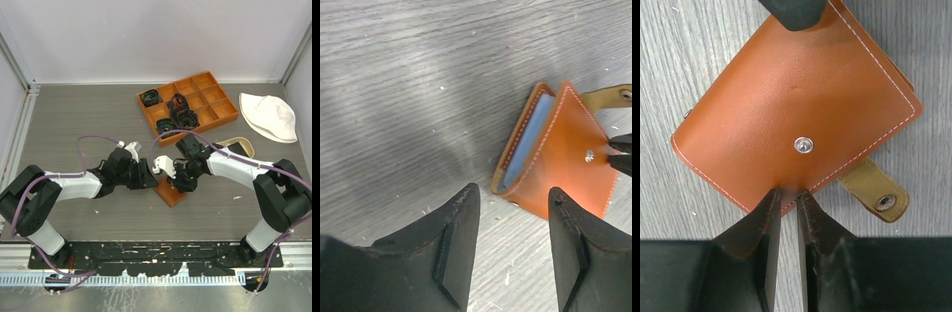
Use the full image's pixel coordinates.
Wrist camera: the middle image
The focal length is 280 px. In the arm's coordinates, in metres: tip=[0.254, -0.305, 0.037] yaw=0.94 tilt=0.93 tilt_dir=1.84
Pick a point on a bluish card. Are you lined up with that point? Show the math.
Bluish card: pixel (522, 139)
Where the gripper would land if it went straight down: (503, 188)
Offset right in the picture ≈ 0.016 m
Offset up in the picture ≈ 0.025 m
Picture right, in the arm's axes = (cos(yaw), sin(yaw)) = (cos(0.94), sin(0.94)) = (0.590, 0.808)
Picture up, in the arm's axes = (-sin(yaw), cos(yaw)) = (-0.808, 0.590)
Move = offset right * picture right + offset up * picture up = 0.016 * (0.590, 0.808) + 0.025 * (-0.808, 0.590) = (-0.011, 0.028) m
Target = tip + move = (0.254, -0.305) + (-0.011, 0.028) = (0.243, -0.277) m
Length of the move = sqrt((-0.011)^2 + 0.028^2) = 0.030 m
Lined up (within 0.02 m)? 0.030 >= 0.02, so no
